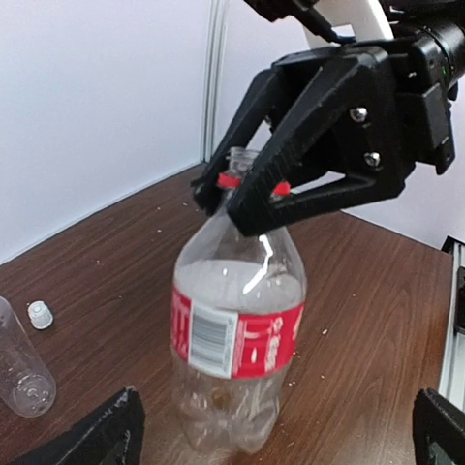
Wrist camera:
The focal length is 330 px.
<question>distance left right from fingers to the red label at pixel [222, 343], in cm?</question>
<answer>Left: 2.2 cm.</answer>
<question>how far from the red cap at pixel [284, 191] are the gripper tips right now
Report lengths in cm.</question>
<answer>7.8 cm.</answer>
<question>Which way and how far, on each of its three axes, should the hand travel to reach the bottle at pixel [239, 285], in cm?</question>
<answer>Left: 1.5 cm, then up: 2.2 cm, then forward: 4.1 cm.</answer>
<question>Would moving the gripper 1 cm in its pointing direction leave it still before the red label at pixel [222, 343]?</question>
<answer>Yes.</answer>
